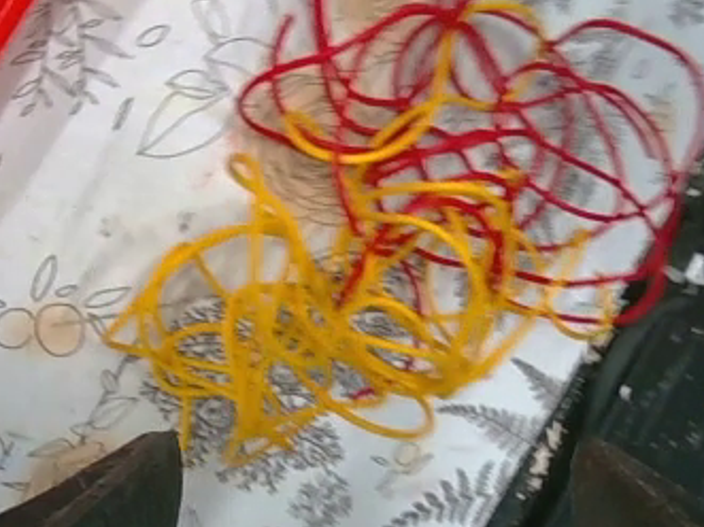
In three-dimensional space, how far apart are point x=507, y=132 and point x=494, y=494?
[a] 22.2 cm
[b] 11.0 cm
b
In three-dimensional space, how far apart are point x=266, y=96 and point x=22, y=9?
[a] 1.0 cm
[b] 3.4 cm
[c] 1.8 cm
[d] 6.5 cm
d
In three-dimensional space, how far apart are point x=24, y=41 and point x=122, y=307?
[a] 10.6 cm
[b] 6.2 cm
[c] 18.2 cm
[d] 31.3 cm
b
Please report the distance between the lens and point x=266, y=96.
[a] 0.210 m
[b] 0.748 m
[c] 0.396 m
a
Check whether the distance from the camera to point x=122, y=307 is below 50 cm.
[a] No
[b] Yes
b
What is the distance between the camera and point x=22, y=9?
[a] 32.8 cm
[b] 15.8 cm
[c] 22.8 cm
b
